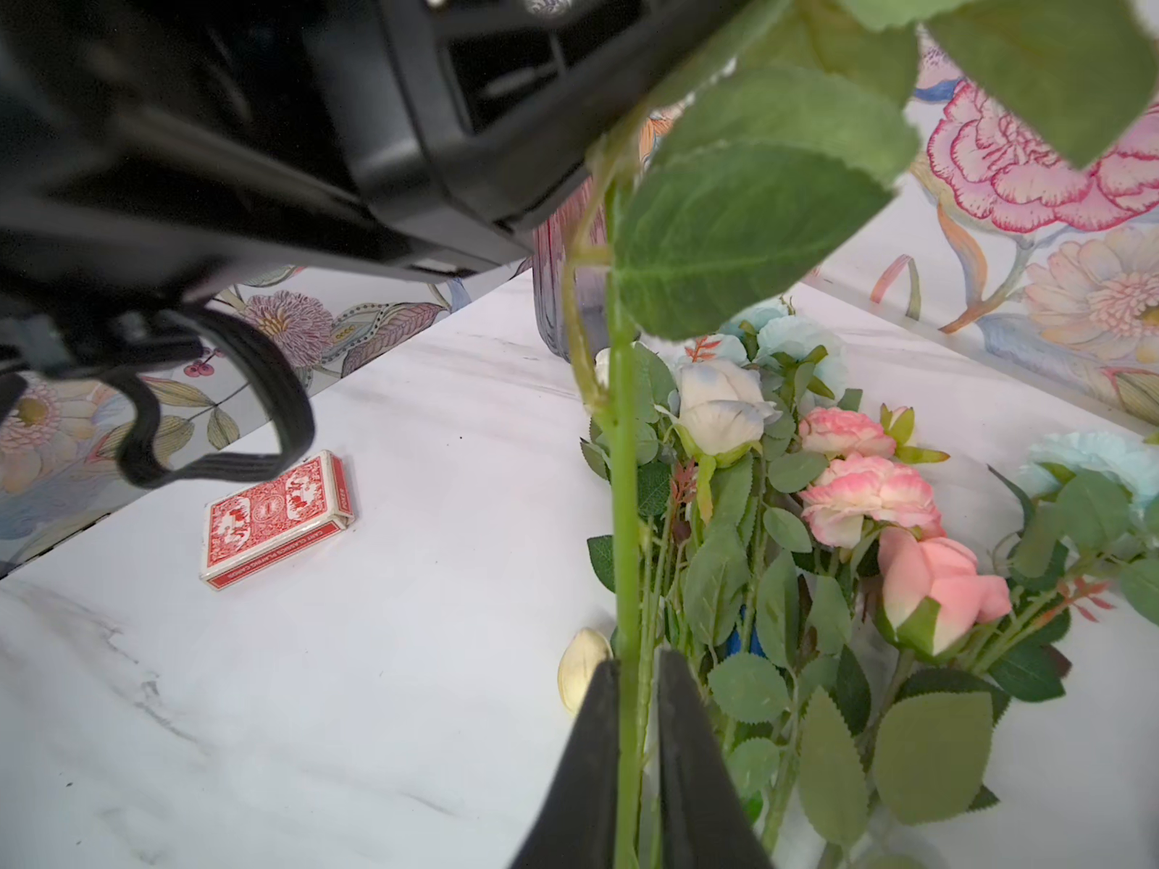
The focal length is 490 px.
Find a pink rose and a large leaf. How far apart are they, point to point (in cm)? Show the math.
Pink rose: at (860, 487), depth ≈ 26.8 cm
Large leaf: at (936, 728), depth ≈ 23.0 cm
Offset across the image ≈ 10.4 cm
Depth offset = 26.8 − 23.0 = 3.8 cm
Distance = √(offset across the image² + depth offset²) = √(10.4² + 3.8²) = 11.1 cm
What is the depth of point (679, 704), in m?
0.082
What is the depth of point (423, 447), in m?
0.414
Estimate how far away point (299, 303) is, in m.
0.489
